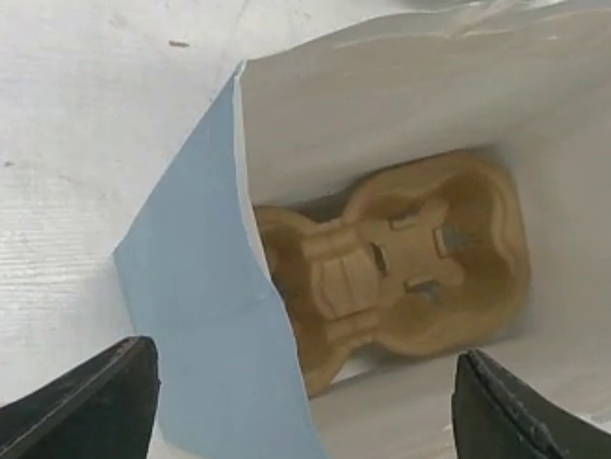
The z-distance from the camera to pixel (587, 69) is 28.6 centimetres.
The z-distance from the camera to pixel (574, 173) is 36.0 centimetres.
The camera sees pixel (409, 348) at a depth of 39.7 centimetres.
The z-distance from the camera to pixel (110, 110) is 42.8 centimetres.
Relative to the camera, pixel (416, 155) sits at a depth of 38.5 centimetres.
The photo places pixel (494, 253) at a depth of 41.1 centimetres.
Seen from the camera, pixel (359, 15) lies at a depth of 50.1 centimetres.
